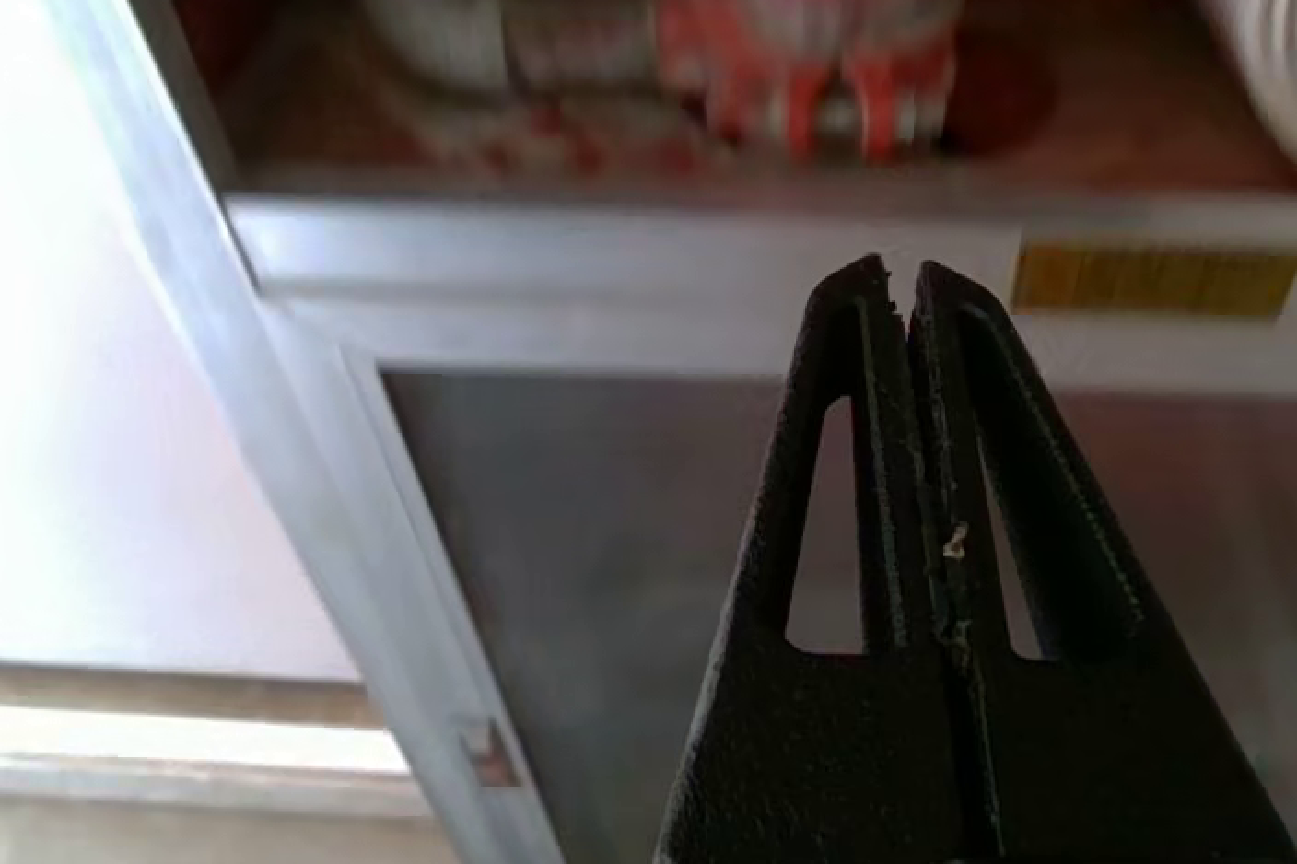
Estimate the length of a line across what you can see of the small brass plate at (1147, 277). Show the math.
Actual span ~ 9.3 cm
Edge pixels: (1014, 274), (1294, 282)
Apparent span = sqrt((1294 - 1014)**2 + (282 - 274)**2) = 280 px
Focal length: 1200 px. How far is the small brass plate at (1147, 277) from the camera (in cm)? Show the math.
Depth = focal length * actual span / apparent span = 1200 * 9.3 / 280 = 39.9 cm
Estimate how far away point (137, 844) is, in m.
1.192
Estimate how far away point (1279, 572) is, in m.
0.523
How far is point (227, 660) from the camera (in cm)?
108.1
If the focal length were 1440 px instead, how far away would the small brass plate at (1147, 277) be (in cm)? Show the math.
Depth = focal length * actual span / apparent span = 1440 * 9.3 / 280 = 47.8 cm
